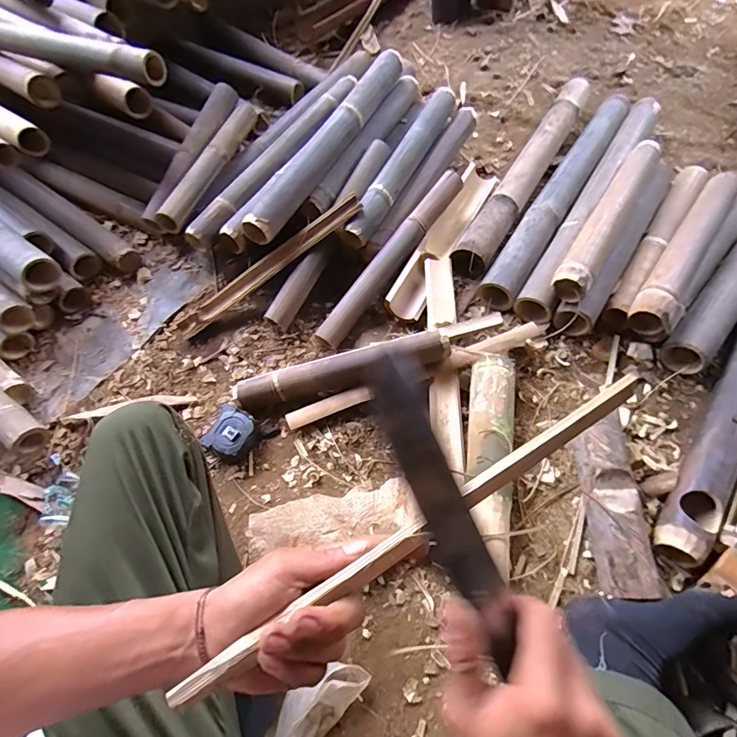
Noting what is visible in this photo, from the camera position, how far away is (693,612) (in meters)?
0.509

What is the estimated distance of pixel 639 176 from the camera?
841 mm

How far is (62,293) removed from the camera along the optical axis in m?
0.845

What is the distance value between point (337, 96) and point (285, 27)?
63.0 cm

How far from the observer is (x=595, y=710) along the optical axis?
220 mm

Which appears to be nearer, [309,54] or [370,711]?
[370,711]

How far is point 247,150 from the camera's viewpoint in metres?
1.001

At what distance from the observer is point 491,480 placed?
30.6cm

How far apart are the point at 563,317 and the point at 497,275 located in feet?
0.477

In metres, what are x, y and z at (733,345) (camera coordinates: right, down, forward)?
(0.643, -0.040, 0.744)

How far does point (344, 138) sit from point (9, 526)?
942 mm

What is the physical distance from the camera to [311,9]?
1335 mm

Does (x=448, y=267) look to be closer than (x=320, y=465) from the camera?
No

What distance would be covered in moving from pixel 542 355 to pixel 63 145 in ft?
3.705

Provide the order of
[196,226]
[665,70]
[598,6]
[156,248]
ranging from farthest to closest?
[598,6]
[665,70]
[156,248]
[196,226]

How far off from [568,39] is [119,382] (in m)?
1.590

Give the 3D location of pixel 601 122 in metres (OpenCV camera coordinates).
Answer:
(0.564, -0.594, 1.021)

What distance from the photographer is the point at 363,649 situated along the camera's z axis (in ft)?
1.939

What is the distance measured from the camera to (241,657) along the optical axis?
0.838ft

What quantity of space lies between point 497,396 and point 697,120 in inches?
41.45

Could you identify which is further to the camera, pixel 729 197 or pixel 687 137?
pixel 687 137

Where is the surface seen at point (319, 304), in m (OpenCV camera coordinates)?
(-0.103, -0.135, 0.892)

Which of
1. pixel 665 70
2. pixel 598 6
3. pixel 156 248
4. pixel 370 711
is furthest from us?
pixel 598 6
